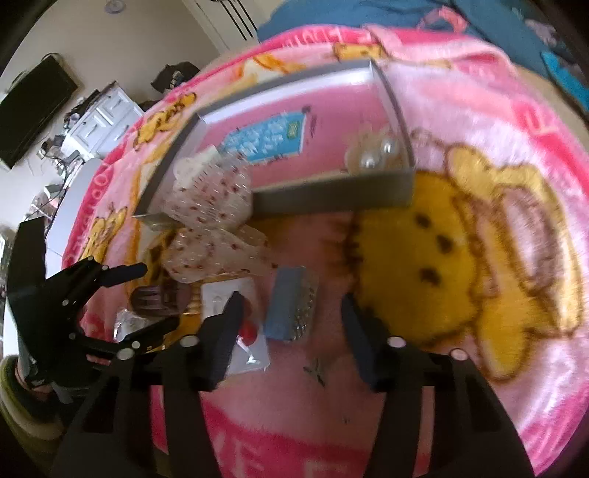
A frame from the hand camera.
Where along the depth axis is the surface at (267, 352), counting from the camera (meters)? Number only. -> 0.123
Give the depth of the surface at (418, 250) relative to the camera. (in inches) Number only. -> 5.2
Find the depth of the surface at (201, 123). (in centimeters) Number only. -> 34.0
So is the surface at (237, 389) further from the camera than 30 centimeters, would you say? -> no
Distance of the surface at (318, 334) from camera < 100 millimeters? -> no
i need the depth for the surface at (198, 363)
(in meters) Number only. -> 0.067
